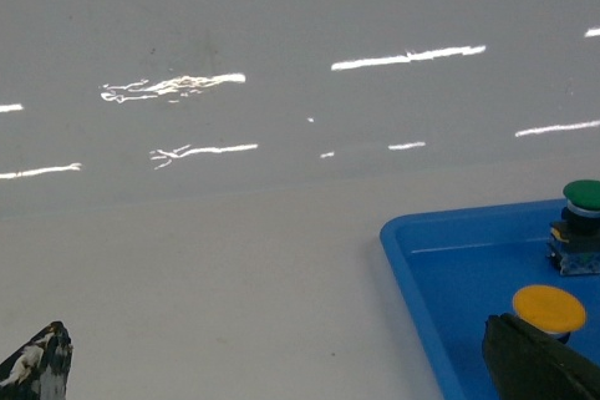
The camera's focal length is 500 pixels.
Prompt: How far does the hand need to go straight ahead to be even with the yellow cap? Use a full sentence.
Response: The along-axis distance from the fingertips to the yellow cap works out to 16.0 centimeters.

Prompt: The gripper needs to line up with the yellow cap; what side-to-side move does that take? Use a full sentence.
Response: Seen from the wrist camera, the yellow cap is offset from the fingertips by 18.7 centimeters right.

